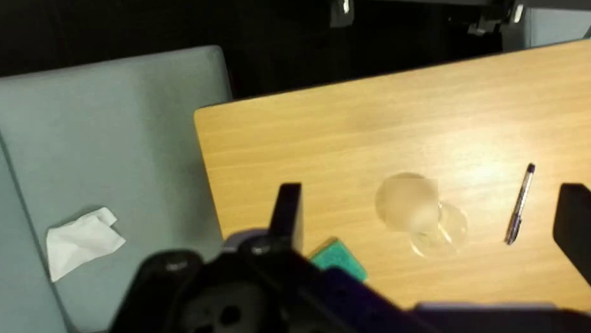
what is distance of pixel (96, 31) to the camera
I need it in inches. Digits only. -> 54.4
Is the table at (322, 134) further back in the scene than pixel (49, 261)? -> nope
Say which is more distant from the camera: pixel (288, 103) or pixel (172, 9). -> pixel (172, 9)
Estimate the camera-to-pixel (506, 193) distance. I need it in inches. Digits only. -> 29.9
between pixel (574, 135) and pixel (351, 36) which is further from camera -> pixel (351, 36)
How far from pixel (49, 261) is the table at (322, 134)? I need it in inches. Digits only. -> 27.6
